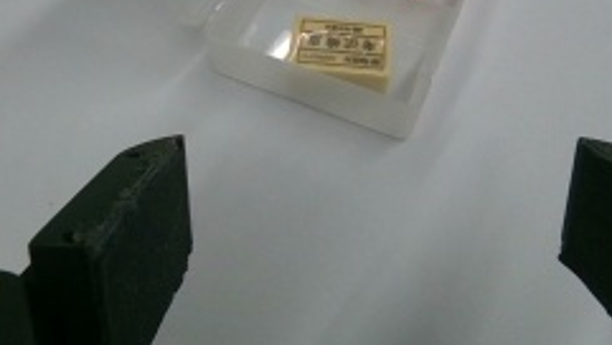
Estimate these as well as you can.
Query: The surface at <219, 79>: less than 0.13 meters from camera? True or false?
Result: False
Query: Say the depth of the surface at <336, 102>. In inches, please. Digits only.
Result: 6.9
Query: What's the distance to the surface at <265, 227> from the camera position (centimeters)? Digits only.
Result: 16.4
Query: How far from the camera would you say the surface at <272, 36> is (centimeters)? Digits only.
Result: 19.6
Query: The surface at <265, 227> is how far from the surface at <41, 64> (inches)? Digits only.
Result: 3.9
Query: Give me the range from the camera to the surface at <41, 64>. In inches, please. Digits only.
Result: 7.5
